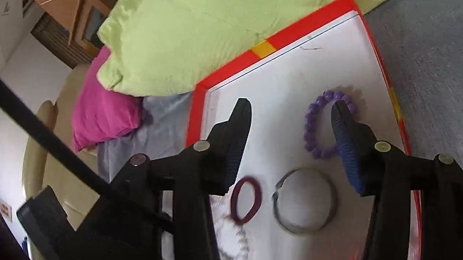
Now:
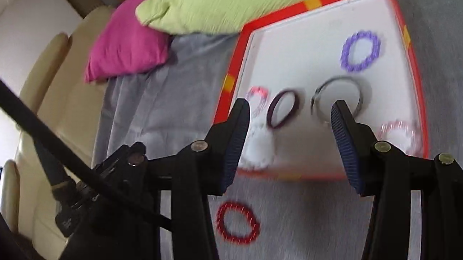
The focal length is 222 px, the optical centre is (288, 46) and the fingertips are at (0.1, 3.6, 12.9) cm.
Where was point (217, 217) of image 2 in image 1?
out of view
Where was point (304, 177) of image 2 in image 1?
out of view
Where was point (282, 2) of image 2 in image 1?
[228, 53]
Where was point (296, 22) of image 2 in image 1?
[250, 75]
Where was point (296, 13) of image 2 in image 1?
[247, 64]
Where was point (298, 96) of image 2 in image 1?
[259, 186]
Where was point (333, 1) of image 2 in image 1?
[288, 42]
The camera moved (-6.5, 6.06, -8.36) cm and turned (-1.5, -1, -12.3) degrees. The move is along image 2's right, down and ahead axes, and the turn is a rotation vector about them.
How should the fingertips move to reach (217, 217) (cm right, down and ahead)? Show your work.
Same point in image 1: out of view, so can't triangulate
Estimated depth ≈ 20.5 cm
Right of the camera ≈ -8.8 cm
Down from the camera ≈ 21.3 cm
From the fingertips = (right, down, depth) - fingertips = (-8.8, 21.3, 20.5) - (0.1, 3.6, 12.9) = (-8.9, 17.7, 7.6) cm
Is that point where the fingertips would close? no
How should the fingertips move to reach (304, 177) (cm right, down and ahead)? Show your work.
Same point in image 1: out of view, so can't triangulate
Estimated depth ≈ 17.9 cm
Right of the camera ≈ 1.5 cm
Down from the camera ≈ 12.2 cm
From the fingertips = (right, down, depth) - fingertips = (1.5, 12.2, 17.9) - (0.1, 3.6, 12.9) = (1.4, 8.6, 5.0) cm
Is that point where the fingertips would close? no
